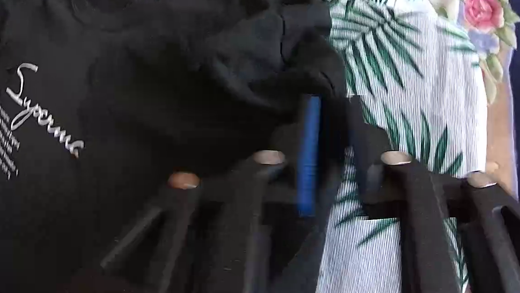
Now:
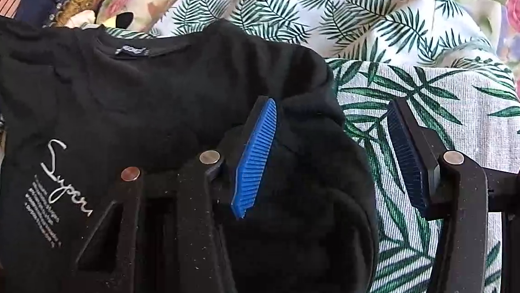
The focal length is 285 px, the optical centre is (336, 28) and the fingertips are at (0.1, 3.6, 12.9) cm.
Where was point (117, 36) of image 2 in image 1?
out of view
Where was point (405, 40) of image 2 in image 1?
[367, 9]
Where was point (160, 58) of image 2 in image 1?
out of view
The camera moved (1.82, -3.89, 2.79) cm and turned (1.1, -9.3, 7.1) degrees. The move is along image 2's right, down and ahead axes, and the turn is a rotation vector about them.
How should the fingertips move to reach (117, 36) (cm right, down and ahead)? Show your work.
Match in image 1: out of view, so can't triangulate
Depth by eye ~ 24.0 cm
Right of the camera ~ -23.8 cm
Down from the camera ~ 0.9 cm
Offset = (right, down, depth) - fingertips = (-23.8, 0.9, 24.0) - (0.1, 3.6, 12.9) = (-23.9, -2.7, 11.1) cm
Between the fingers? no
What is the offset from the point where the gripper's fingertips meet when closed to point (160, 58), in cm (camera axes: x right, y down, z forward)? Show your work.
Match in image 1: out of view, so can't triangulate
Depth by eye ~ 19.3 cm
Right of the camera ~ -14.0 cm
Down from the camera ~ 2.4 cm
Offset = (right, down, depth) - fingertips = (-14.0, 2.4, 19.3) - (0.1, 3.6, 12.9) = (-14.1, -1.2, 6.4) cm
Between the fingers? no
